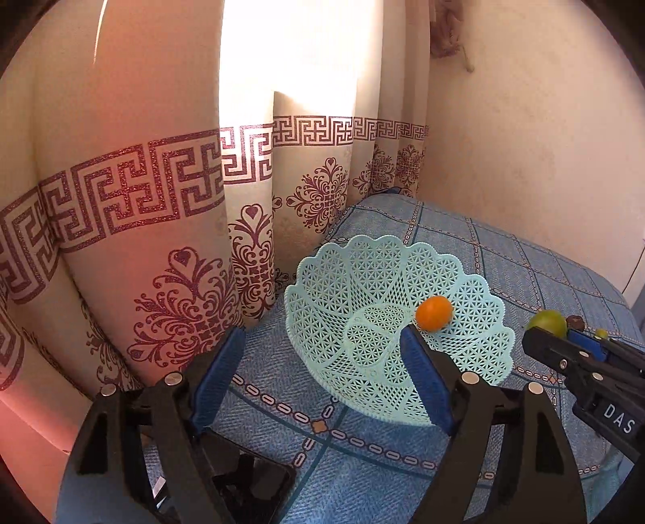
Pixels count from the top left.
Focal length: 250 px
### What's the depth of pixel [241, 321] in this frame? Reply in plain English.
The camera is separated from pixel [241, 321] by 0.226 metres.

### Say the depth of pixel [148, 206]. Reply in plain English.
Pixel [148, 206] lies at roughly 0.117 metres from the camera.

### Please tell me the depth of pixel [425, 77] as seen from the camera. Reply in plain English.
The scene depth at pixel [425, 77] is 0.553 metres.

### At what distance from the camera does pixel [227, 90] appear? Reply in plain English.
Pixel [227, 90] appears at a camera distance of 0.148 metres.

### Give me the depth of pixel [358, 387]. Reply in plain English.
In this image, the depth of pixel [358, 387] is roughly 0.182 metres.

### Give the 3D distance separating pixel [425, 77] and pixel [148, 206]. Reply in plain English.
The distance of pixel [425, 77] from pixel [148, 206] is about 0.813 metres.

